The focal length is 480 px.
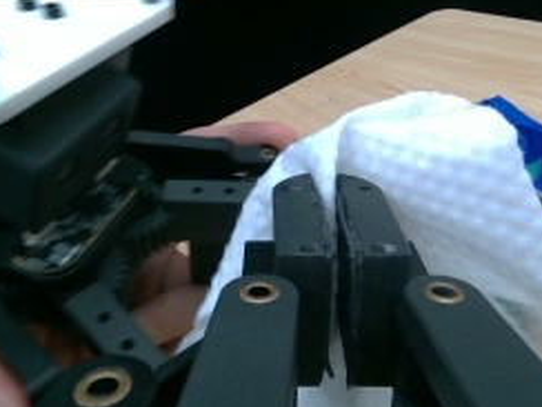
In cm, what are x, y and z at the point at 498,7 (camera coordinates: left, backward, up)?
(-61.5, -126.5, 52.9)

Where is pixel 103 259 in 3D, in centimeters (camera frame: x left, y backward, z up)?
(4.6, -13.5, -1.5)

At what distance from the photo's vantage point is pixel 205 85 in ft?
3.177

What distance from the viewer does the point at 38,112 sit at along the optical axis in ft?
0.349

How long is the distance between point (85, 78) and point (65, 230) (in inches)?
1.60

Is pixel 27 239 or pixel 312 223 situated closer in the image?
pixel 312 223

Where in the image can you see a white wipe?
(445, 187)

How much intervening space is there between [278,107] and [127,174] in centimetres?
38.9

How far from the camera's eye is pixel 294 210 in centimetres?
9.0

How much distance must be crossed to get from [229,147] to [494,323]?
0.116 meters

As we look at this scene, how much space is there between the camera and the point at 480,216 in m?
0.097

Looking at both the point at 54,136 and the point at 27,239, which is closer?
the point at 54,136

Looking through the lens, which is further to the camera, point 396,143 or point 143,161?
point 143,161

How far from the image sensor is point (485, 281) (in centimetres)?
9.9

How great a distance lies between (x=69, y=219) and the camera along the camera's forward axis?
131 millimetres

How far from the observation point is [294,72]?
108.8 cm

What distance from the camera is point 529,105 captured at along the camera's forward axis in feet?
1.322
